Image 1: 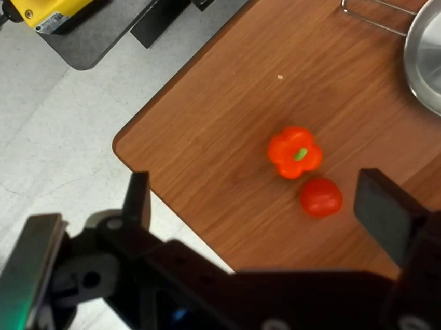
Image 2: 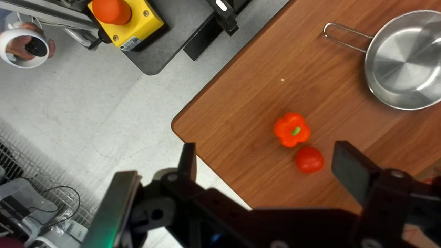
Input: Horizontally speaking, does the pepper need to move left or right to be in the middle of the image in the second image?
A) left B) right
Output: A
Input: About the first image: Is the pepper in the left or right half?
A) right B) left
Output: A
